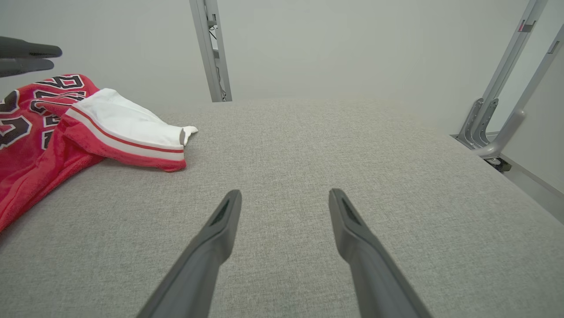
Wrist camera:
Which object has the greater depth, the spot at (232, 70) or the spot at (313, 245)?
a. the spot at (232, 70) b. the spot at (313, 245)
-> a
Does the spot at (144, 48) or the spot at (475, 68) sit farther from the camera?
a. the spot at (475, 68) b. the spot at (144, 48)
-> a
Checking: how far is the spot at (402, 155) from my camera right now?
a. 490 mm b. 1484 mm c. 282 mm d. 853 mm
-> c
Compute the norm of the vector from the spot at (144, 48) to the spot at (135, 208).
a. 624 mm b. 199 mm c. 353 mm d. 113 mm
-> a
